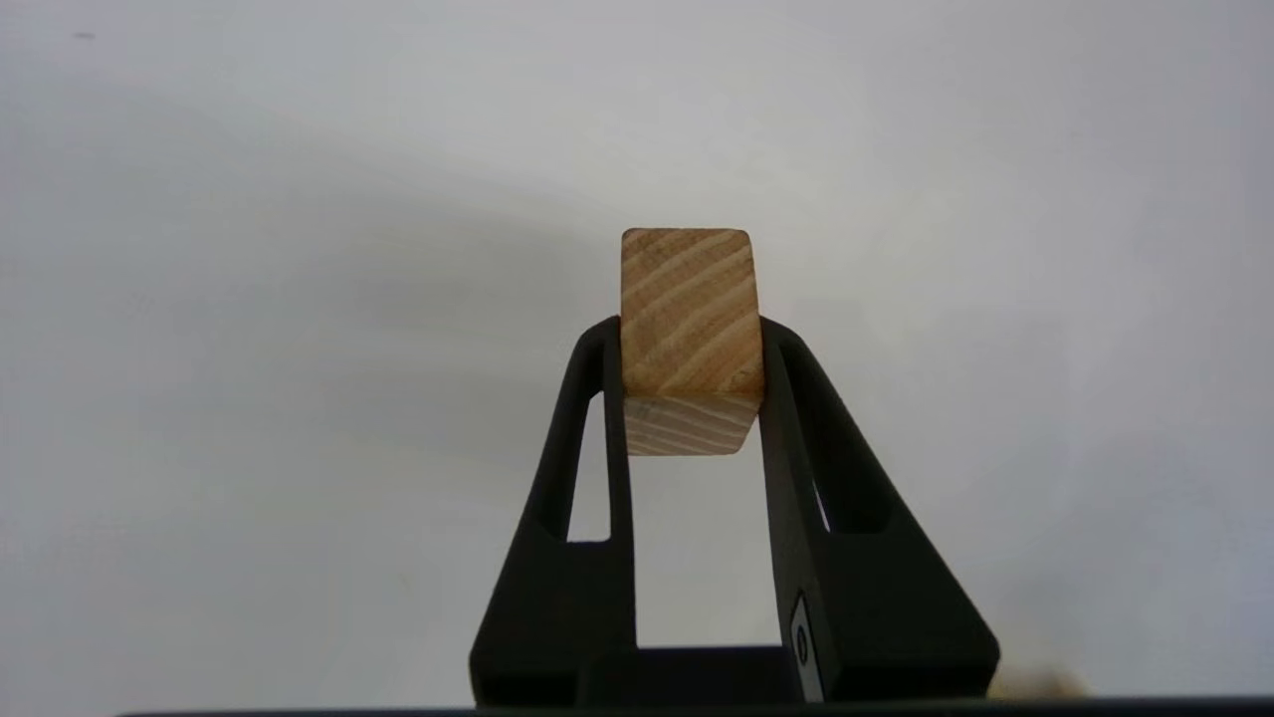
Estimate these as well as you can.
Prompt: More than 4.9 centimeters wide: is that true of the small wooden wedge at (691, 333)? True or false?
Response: False

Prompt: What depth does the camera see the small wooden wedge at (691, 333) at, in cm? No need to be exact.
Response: 12 centimeters

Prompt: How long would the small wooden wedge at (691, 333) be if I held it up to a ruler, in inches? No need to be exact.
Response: 2 inches

